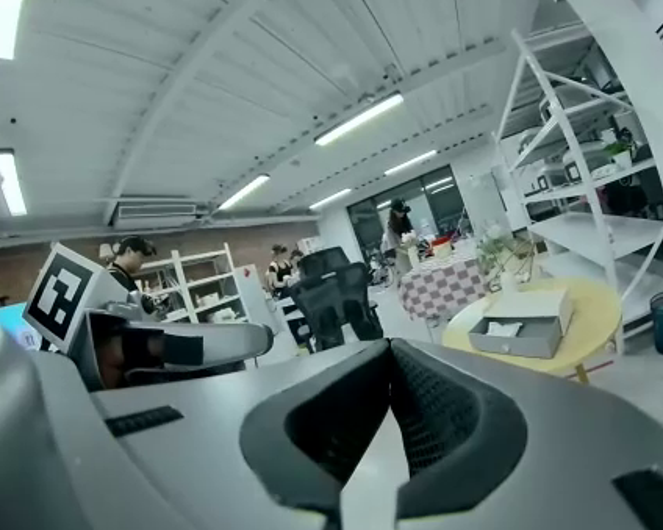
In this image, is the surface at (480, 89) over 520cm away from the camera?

Nope.

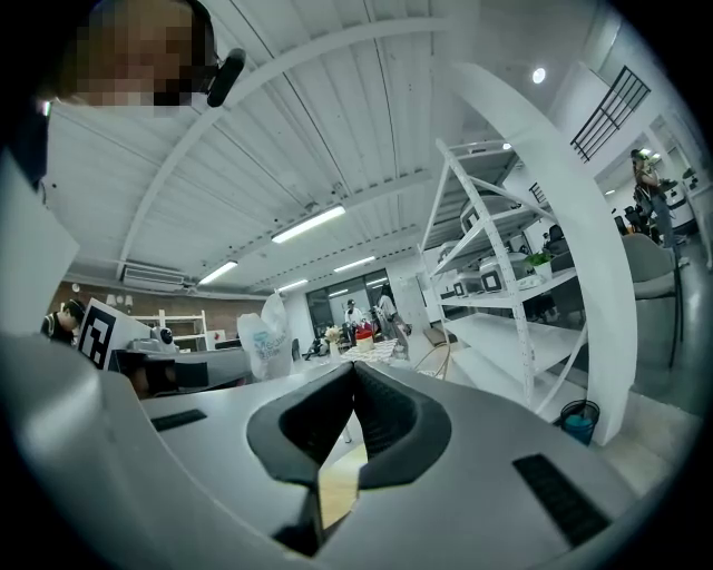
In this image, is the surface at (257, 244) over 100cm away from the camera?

Yep.

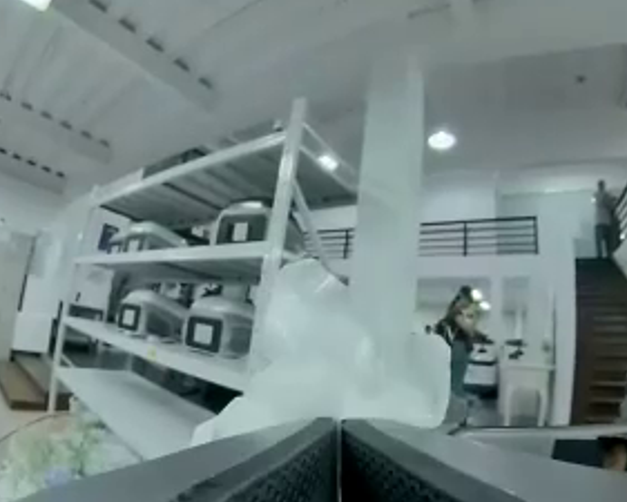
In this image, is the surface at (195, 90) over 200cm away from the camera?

Yep.

